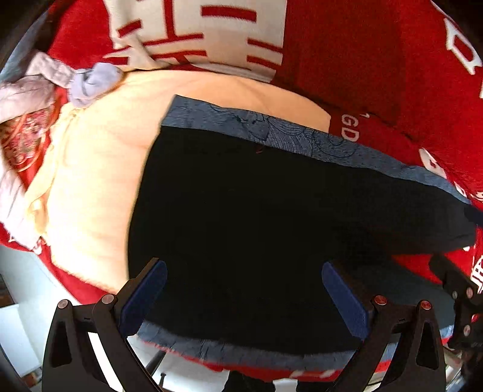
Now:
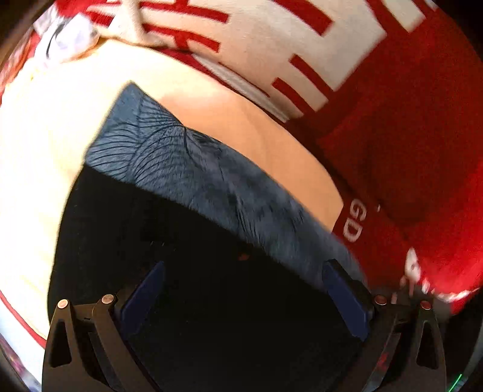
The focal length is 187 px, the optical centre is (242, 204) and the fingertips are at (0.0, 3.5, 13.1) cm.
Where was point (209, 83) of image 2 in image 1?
[211, 76]
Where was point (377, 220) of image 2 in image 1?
[369, 123]
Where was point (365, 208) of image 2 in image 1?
[355, 118]
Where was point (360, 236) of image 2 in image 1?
[359, 137]
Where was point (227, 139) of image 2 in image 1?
[242, 105]
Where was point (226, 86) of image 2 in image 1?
[222, 74]
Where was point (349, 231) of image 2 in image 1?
[348, 135]
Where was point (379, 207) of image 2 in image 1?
[367, 114]
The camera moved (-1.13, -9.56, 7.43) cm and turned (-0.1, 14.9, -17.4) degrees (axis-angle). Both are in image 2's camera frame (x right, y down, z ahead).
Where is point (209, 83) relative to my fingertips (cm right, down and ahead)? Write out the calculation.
Match in image 1: (211, 76)
Lens distortion: too large to triangulate
Depth: about 15.3 cm
Right of the camera: about -3.2 cm
Down from the camera: about -11.8 cm
Offset = (right, down, depth) - fingertips = (-3.2, -11.8, 15.3) - (0.0, 3.5, 13.1) = (-3.2, -15.3, 2.2) cm
Between the fingers? no
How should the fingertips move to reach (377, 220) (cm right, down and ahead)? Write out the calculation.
Match in image 1: (369, 123)
Lens distortion: too large to triangulate
Depth: about 20.5 cm
Right of the camera: about 18.4 cm
Down from the camera: about 2.1 cm
Offset = (right, down, depth) - fingertips = (18.4, 2.1, 20.5) - (0.0, 3.5, 13.1) = (18.4, -1.4, 7.4) cm
Between the fingers? no
